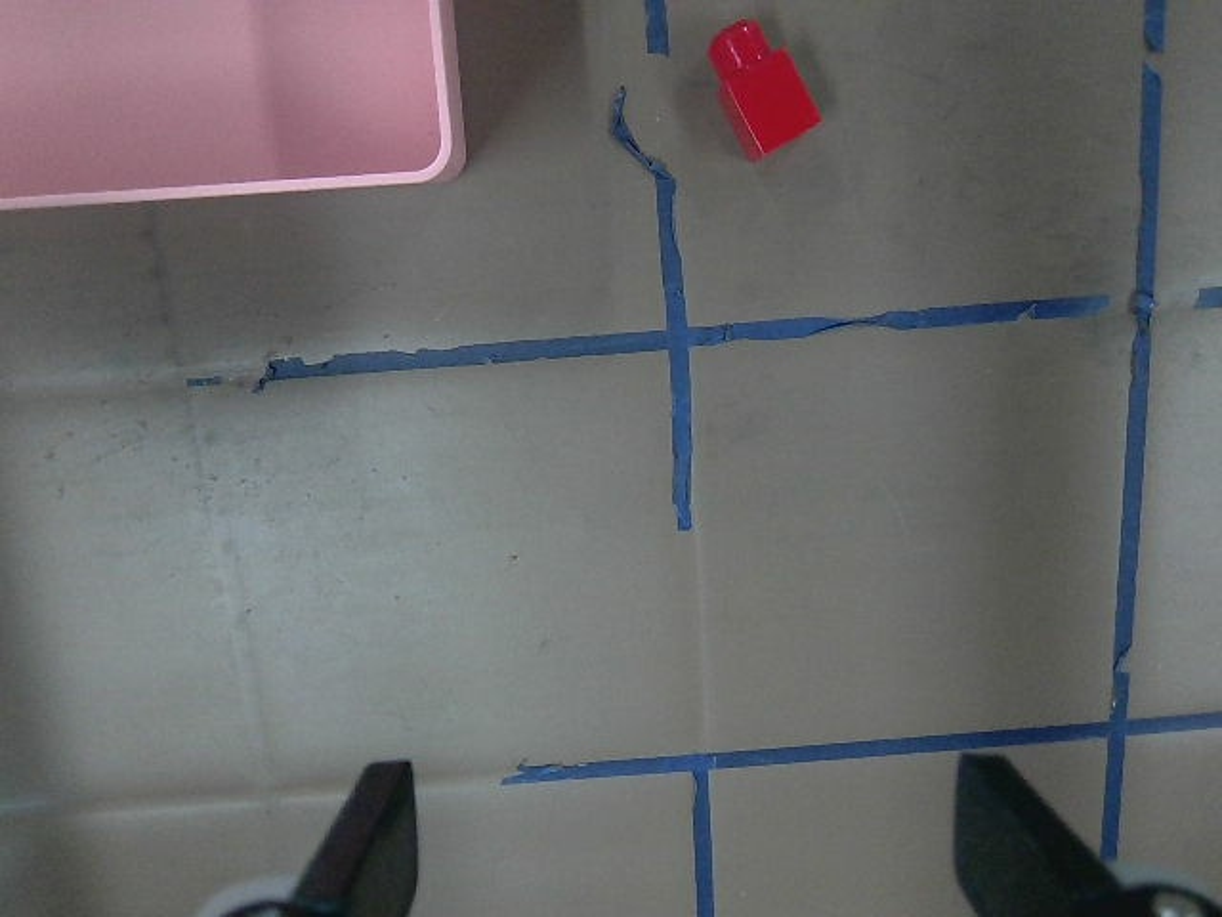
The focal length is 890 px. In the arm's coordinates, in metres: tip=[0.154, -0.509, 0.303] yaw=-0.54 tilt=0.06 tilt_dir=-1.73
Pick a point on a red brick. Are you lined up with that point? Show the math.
Red brick: at (764, 88)
Spot straight below the gripper: (630, 481)
Offset right in the picture ≈ 0.062 m
Offset up in the picture ≈ 0.183 m
Picture right, in the arm's axes = (cos(yaw), sin(yaw)) = (cos(-0.54), sin(-0.54)) = (0.858, -0.514)
Picture up, in the arm's axes = (-sin(yaw), cos(yaw)) = (0.514, 0.858)
Move = offset right * picture right + offset up * picture up = 0.062 * (0.858, -0.514) + 0.183 * (0.514, 0.858) = (0.147, 0.125) m
Goal = tip + move = (0.154, -0.509) + (0.147, 0.125) = (0.301, -0.384) m
Length of the move = sqrt(0.147^2 + 0.125^2) = 0.193 m
Lined up (within 0.02 m)? 0.193 >= 0.02, so no
